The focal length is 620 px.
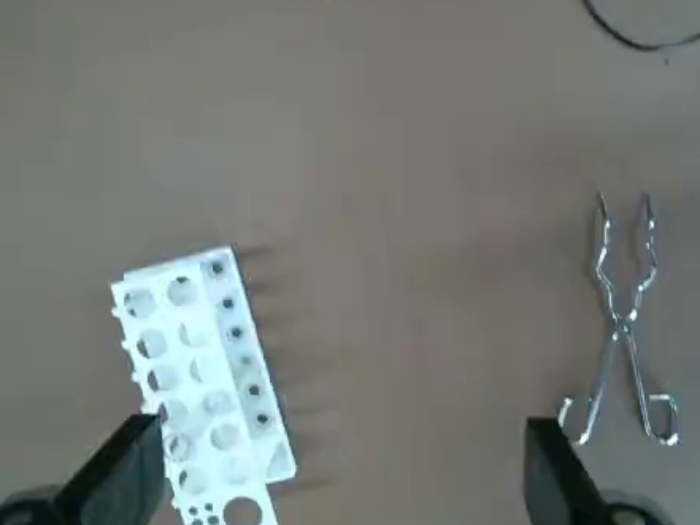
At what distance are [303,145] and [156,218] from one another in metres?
0.15

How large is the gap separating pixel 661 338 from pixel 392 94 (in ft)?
1.07

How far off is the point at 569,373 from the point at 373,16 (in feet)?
1.19

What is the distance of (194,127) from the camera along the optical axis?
54.5 centimetres

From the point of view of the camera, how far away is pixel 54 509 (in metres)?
0.10

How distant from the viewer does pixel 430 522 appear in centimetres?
59.0

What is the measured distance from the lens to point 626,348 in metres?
0.55

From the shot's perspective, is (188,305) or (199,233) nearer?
(188,305)

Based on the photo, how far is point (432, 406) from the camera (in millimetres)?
570

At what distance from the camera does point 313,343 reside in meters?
0.57

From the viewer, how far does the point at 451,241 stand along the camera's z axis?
0.54 metres

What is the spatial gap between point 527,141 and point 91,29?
395 mm

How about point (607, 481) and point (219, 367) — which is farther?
point (607, 481)

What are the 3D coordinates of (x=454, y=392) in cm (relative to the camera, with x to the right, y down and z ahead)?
(9.6, 11.8, 56.7)

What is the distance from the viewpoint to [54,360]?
591 mm

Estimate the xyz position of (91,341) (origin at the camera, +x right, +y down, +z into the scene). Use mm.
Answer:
(-238, 73, 585)

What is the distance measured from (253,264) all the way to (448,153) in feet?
0.66

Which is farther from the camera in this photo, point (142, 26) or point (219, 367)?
point (142, 26)

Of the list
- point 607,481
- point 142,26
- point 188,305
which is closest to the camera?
point 188,305

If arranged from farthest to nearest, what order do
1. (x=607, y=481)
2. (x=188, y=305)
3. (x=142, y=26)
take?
1. (x=607, y=481)
2. (x=142, y=26)
3. (x=188, y=305)

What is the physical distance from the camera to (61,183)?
1.844 feet

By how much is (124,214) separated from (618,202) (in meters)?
0.44

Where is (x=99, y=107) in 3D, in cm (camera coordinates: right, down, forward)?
(-22.2, -13.8, 54.8)
